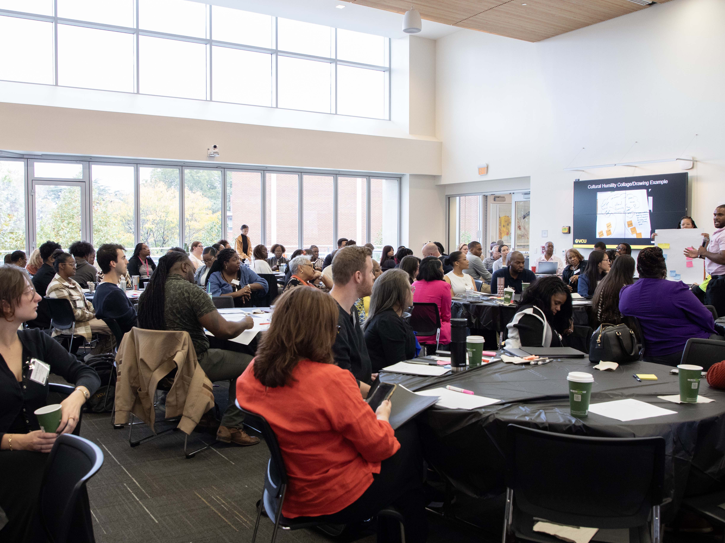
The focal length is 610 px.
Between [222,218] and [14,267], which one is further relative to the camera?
[222,218]

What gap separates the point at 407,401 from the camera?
2495mm

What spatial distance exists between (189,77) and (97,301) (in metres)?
8.64

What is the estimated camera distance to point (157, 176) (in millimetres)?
11738

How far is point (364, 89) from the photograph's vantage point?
14653mm

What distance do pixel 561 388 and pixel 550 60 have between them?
10.8 meters

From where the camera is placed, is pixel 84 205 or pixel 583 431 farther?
pixel 84 205

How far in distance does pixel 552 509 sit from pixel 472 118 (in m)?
12.5

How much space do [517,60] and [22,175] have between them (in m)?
9.67

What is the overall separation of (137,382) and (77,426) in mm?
1596

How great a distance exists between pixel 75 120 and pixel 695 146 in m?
10.1

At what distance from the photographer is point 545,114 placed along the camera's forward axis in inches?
476

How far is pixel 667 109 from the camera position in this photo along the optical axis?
10037 millimetres

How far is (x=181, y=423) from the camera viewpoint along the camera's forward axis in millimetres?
3870

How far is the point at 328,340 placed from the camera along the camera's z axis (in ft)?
6.86

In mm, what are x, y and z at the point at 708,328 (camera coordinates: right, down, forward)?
(2194, 368, 4029)

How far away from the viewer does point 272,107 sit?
43.7 feet

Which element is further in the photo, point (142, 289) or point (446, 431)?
point (142, 289)

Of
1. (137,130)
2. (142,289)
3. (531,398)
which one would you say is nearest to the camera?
(531,398)

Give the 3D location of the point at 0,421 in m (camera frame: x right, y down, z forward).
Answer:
(-1.38, 0.57, 2.25)

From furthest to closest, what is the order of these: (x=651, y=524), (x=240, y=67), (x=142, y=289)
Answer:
1. (x=240, y=67)
2. (x=142, y=289)
3. (x=651, y=524)

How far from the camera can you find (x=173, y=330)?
408 centimetres

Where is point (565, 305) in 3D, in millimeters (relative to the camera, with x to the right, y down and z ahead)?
(1272, 214, 3941)
